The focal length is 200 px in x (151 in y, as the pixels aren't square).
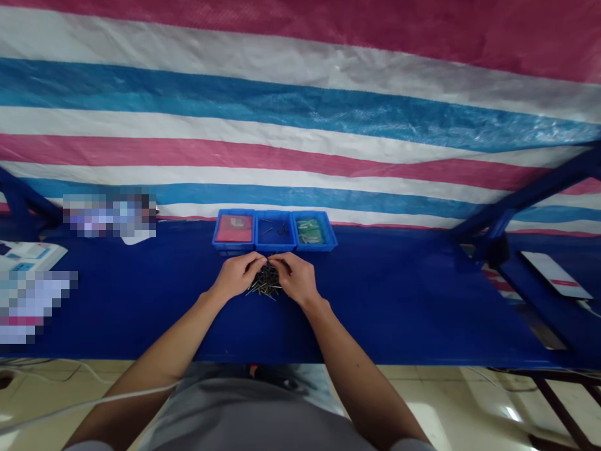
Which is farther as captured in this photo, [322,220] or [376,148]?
[322,220]

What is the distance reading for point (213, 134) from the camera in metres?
0.371

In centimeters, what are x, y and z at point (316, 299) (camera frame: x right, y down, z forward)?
(2.7, 18.1, 38.4)

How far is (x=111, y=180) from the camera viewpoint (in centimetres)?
38.7

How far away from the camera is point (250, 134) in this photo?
37.9 centimetres

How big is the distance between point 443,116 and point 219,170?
426 millimetres

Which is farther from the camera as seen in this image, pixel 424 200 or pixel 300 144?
pixel 424 200

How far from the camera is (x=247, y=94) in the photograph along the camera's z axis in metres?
0.315

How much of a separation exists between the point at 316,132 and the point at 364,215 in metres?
0.328

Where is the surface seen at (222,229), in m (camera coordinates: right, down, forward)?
(-0.189, 0.013, 0.468)

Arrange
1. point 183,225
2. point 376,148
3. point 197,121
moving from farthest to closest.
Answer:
point 183,225
point 376,148
point 197,121

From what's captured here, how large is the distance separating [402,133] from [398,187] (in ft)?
0.603

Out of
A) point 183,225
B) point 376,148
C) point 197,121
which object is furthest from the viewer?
point 183,225

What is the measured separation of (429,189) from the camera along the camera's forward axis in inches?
21.44

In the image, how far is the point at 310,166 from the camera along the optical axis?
1.496 feet

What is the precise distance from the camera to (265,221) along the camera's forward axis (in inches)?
22.03

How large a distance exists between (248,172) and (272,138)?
0.117 metres

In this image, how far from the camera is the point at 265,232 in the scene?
0.544 meters

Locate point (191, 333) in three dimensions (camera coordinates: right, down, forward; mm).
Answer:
(-180, 235, 313)

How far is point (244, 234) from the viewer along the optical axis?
18.40 inches

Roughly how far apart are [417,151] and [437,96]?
0.105m

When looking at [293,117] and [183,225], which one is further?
[183,225]

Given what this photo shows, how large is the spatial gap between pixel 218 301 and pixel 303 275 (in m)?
0.169
